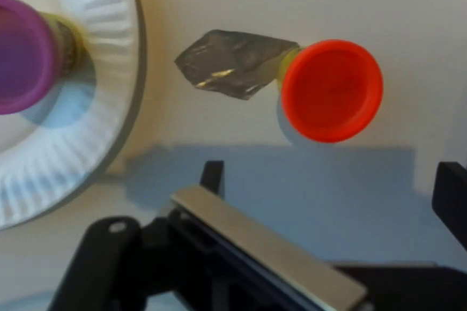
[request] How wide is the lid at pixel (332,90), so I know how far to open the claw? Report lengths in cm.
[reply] 5.0
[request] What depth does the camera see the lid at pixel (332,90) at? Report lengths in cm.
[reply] 19.8
